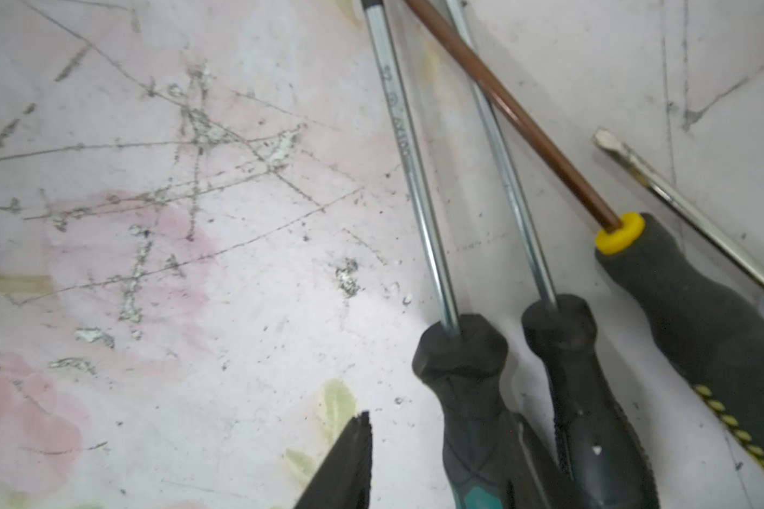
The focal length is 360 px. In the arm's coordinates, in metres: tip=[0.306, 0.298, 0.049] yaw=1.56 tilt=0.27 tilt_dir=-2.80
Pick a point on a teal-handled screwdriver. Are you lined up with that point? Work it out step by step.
Teal-handled screwdriver: pixel (459, 354)
Where the gripper would land: (438, 403)
Gap right in the picture ≈ 0.006 m
Gap up in the picture ≈ 0.015 m
Picture right, in the arm's axes = (cos(yaw), sin(yaw)) = (cos(1.56), sin(1.56)) = (0.011, 1.000)
Picture up, in the arm's axes = (-sin(yaw), cos(yaw)) = (-1.000, 0.011)
Move = gap right · picture right + gap up · picture up = 0.006 · (0.011, 1.000) + 0.015 · (-1.000, 0.011) = (-0.015, 0.006) m
New position = tip + move = (0.306, 0.298) + (-0.015, 0.006) = (0.291, 0.304) m
Length of the move = √((-0.015)² + 0.006²) = 0.016 m
Lined up (within 0.02 m)? 0.016 < 0.02, so yes
